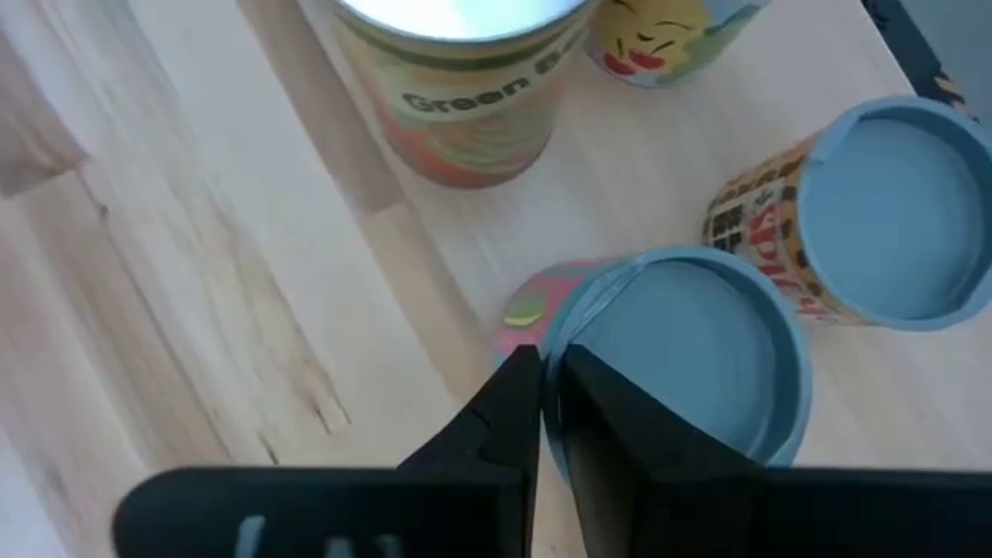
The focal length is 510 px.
How deep is the blue-topped can at (856, 216) relative to the fingertips, in the gripper's pointing direction?
(A) 43 mm
(B) 69 mm
Answer:
(A)
The blue-topped can at (856, 216) is on the left or the right of the end effector?
(A) right
(B) left
Answer:
(A)
Across and up/down, how far is the small can at (456, 61) from where the TCP is pointing?
(A) 19 mm left, 61 mm up
(B) 19 mm left, 61 mm down
Answer:
(A)
how far forward along the gripper's pointing direction is the small can at (456, 61) relative to the finger tips
(in mm)
Answer:
8 mm
